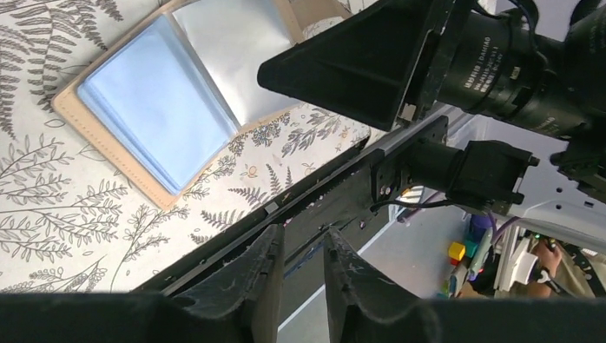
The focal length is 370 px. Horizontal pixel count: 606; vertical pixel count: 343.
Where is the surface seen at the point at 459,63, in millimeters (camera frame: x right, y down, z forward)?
(88, -60, 209)

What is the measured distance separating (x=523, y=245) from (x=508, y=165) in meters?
1.116

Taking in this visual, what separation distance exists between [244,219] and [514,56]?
237 millimetres

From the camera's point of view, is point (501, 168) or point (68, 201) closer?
point (68, 201)

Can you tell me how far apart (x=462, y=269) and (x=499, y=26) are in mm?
731

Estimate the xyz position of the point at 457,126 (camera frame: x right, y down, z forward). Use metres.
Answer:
(0.263, -0.077, 0.636)

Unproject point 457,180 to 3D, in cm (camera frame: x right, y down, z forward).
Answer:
(18.8, 1.1, 44.9)

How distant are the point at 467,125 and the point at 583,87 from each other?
19.83 inches

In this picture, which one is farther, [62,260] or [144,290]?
[144,290]

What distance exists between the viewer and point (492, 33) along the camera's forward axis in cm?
20.5

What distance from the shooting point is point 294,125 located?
34.5 cm

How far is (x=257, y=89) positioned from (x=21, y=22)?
151mm

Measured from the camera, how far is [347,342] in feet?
0.205

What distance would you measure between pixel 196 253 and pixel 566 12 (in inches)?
26.06

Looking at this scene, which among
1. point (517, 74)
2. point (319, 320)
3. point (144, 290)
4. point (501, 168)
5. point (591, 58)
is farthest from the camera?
point (319, 320)

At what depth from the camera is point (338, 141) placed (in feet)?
1.318

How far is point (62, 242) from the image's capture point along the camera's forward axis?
8.78 inches

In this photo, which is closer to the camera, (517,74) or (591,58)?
(591,58)

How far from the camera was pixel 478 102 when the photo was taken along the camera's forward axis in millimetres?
221

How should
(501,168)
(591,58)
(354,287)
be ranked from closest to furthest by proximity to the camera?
(354,287) < (591,58) < (501,168)

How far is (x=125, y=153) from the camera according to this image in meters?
0.232

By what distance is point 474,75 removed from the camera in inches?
8.29

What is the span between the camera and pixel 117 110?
0.711 feet
